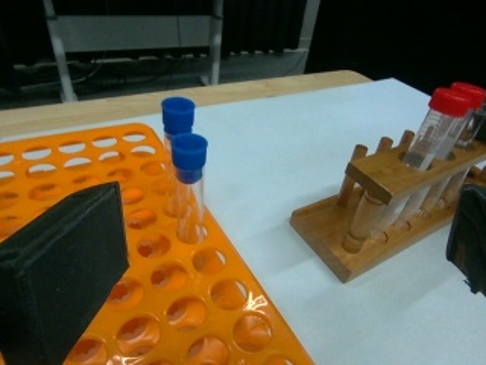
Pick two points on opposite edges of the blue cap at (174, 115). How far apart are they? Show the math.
Physical size ≈ 1.6 cm
Opposite edges: (162, 117), (194, 113)
Size in pixels = √((194 − 162)² + (117 − 113)²) = 32 px
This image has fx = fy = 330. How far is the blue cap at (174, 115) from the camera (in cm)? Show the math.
Depth = focal length × physical size / size in pixels = 330 × 1.6 / 32 = 16.5 cm
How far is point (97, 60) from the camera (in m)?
1.93
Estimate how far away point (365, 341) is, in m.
0.21
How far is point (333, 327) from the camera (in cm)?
21.0
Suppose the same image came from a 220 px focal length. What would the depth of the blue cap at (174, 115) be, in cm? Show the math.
Depth = focal length × physical size / size in pixels = 220 × 1.6 / 32 = 11.0 cm
